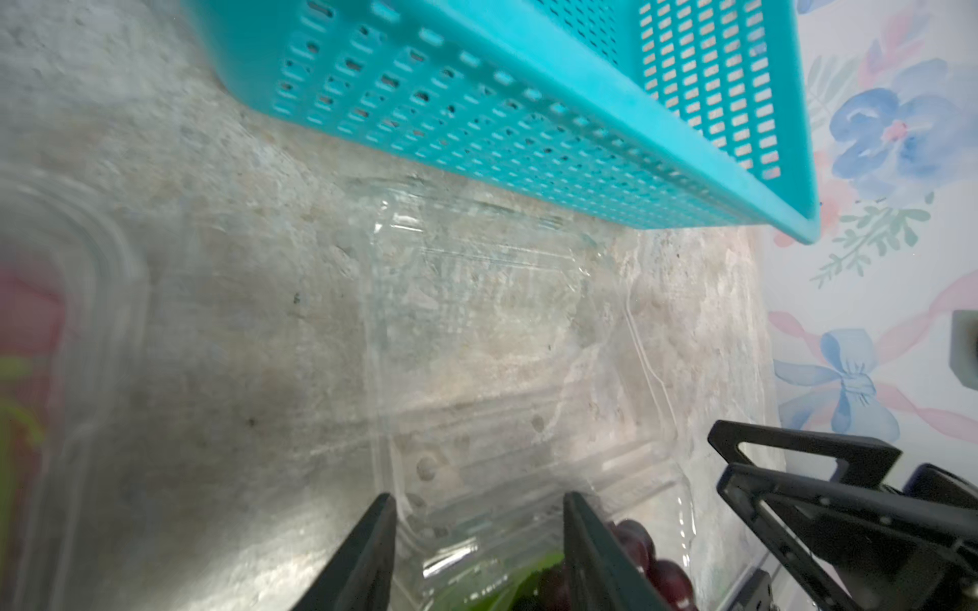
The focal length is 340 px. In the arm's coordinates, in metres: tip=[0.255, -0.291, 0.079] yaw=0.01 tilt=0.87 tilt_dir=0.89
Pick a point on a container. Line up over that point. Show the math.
Container: pixel (521, 410)
Going straight down, the gripper lands at: (390, 458)
Offset right in the image ≈ 0.076 m
Offset up in the image ≈ 0.013 m
Image right, in the arm's axes = (cos(yaw), sin(yaw)) = (cos(0.01), sin(0.01)) = (1.000, 0.010)
Image up, in the arm's axes = (-sin(yaw), cos(yaw)) = (-0.010, 1.000)
Move = offset right × image right + offset up × image up = 0.076 × (1.000, 0.010) + 0.013 × (-0.010, 1.000) = (0.076, 0.014) m
New position = tip + move = (0.255, -0.291) + (0.076, 0.014) = (0.331, -0.277) m
Distance to move = √(0.076² + 0.014²) = 0.077 m
Lined up to begin with (within 0.02 m)? 0.077 ≥ 0.02, so no
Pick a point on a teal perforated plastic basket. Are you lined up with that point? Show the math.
Teal perforated plastic basket: pixel (623, 109)
Going straight down, the gripper lands at: (390, 458)
Offset right in the image ≈ 0.010 m
Offset up in the image ≈ 0.092 m
Image right, in the arm's axes = (cos(yaw), sin(yaw)) = (cos(0.01), sin(0.01)) = (1.000, 0.010)
Image up, in the arm's axes = (-sin(yaw), cos(yaw)) = (-0.010, 1.000)
Move = offset right × image right + offset up × image up = 0.010 × (1.000, 0.010) + 0.092 × (-0.010, 1.000) = (0.009, 0.092) m
New position = tip + move = (0.255, -0.291) + (0.009, 0.092) = (0.264, -0.199) m
Distance to move = √(0.009² + 0.092²) = 0.092 m
Lined up (within 0.02 m)? 0.092 ≥ 0.02, so no
